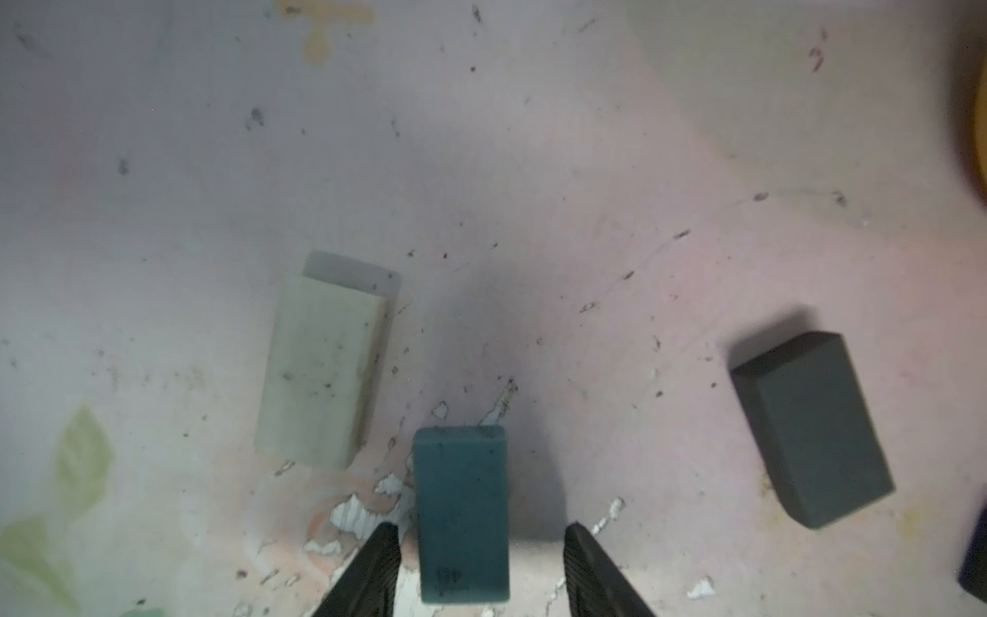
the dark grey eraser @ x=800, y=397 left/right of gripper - right
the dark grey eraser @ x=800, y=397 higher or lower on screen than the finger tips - higher
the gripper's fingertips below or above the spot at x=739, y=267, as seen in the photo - below
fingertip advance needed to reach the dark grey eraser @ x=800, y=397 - 0.010 meters
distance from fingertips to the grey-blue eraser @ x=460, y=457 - 0.020 meters
